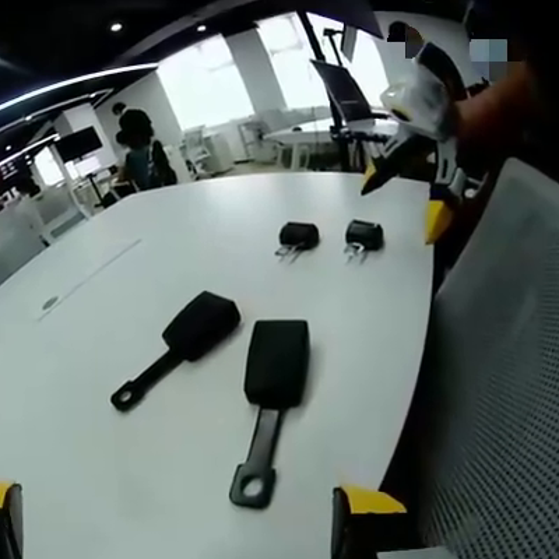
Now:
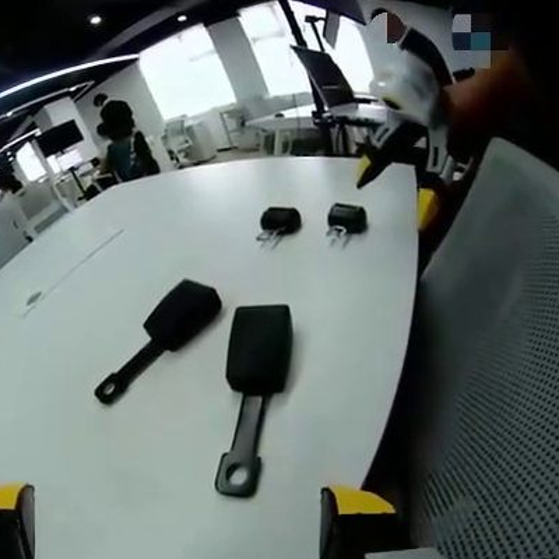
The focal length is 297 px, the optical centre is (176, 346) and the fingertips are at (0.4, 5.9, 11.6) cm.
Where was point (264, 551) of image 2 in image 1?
out of view
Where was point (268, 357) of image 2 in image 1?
[285, 371]
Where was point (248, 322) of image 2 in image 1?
[266, 335]
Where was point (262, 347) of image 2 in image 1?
[279, 361]
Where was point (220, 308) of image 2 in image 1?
[238, 321]
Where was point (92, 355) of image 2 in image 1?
[108, 360]
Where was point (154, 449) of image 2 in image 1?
[169, 458]
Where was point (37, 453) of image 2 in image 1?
[47, 455]
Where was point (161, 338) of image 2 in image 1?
[179, 349]
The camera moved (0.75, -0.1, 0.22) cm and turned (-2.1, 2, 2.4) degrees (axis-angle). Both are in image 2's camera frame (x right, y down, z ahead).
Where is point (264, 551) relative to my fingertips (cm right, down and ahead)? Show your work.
In image 1: out of view, so can't triangulate
Depth by eye ~ 14.6 cm
Right of the camera ~ 5.5 cm
Down from the camera ~ 12.6 cm
Offset = (right, down, depth) - fingertips = (5.5, 12.6, 14.6) - (0.4, 5.9, 11.6) = (5.1, 6.7, 3.0) cm
Would the fingertips close on that exact spot? no
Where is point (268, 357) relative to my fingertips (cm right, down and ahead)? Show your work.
In image 1: (285, 371)
Lens distortion: small
Corrected for the turn = (285, 371) rotated by (2.1, -2, -2.4) degrees = (274, 356)
Shift in x = 274 - 268 = 6 px, too small to triangulate
Depth by eye ~ 21.3 cm
Right of the camera ~ 6.8 cm
Down from the camera ~ 0.8 cm
Offset = (right, down, depth) - fingertips = (6.8, 0.8, 21.3) - (0.4, 5.9, 11.6) = (6.4, -5.1, 9.7) cm
Would the fingertips close on that exact spot? no
